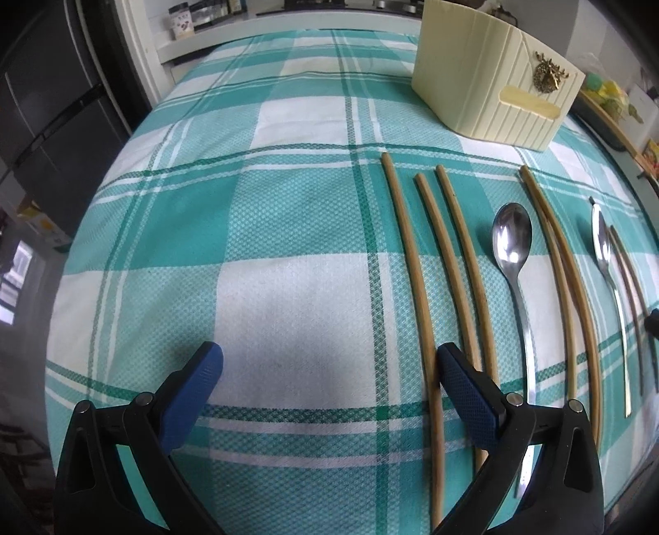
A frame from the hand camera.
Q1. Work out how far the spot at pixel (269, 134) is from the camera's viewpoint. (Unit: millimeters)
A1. Roughly 179 mm from the viewpoint.

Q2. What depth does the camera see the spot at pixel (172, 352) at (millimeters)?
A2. 108 mm or so.

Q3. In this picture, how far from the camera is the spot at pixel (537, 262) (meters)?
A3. Maybe 0.129 m.

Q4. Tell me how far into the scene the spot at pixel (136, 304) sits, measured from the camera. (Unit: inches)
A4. It's roughly 4.7 in from the lens.

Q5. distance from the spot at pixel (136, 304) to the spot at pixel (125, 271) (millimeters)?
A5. About 28 mm apart.

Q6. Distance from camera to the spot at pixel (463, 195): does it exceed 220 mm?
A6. No

